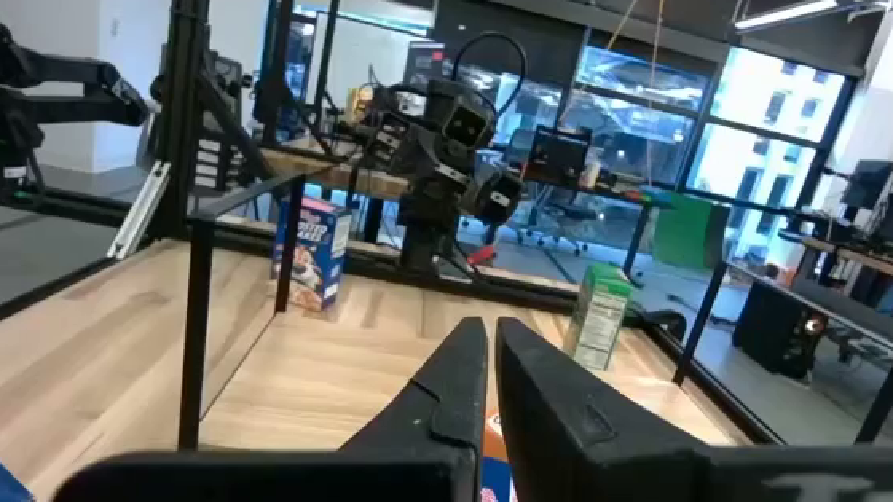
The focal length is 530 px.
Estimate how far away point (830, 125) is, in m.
4.56
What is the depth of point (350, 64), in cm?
442.7
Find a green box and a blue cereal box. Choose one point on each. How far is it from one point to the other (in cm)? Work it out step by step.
Green box: pixel (605, 290), depth: about 56.6 cm
Blue cereal box: pixel (324, 219), depth: about 56.7 cm
Gap in the image plane: about 31.1 cm
Depth gap = 56.7 - 56.6 = 0.1 cm
Straight-line distance = sqrt(gap in the image plane^2 + depth gap^2) = sqrt(31.1^2 + 0.1^2) = 31.1 cm
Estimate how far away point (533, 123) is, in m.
4.62
